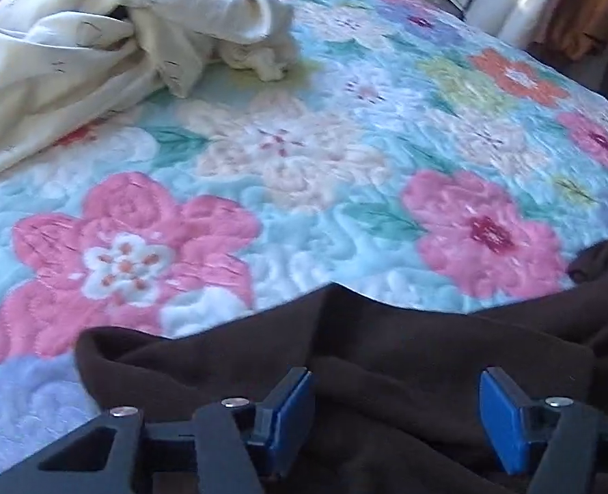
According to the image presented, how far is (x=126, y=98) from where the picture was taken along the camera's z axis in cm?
38.2

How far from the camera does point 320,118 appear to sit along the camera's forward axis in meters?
0.463

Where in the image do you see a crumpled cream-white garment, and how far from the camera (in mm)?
[113, 37], 371 mm

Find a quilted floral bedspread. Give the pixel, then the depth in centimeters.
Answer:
[318, 167], 40.7 centimeters

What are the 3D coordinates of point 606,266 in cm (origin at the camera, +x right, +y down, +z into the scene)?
(25.7, 1.6, 38.2)

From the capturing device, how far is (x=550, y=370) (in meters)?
0.270

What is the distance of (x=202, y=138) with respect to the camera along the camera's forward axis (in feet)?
1.279

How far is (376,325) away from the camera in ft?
0.928

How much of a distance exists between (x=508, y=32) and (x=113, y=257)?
3.471 ft

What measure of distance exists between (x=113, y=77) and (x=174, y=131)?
7.1 cm

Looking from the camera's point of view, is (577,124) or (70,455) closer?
(70,455)

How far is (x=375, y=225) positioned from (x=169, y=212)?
0.147 metres

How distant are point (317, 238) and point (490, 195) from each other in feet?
0.649

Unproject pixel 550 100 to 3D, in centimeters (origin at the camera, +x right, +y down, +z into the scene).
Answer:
(37.5, -23.2, 70.2)

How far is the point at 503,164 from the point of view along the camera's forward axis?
1.668 feet

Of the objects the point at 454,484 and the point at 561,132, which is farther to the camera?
the point at 561,132

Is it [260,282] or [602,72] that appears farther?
[602,72]

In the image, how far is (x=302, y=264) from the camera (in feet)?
1.075

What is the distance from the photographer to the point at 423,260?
0.355 metres
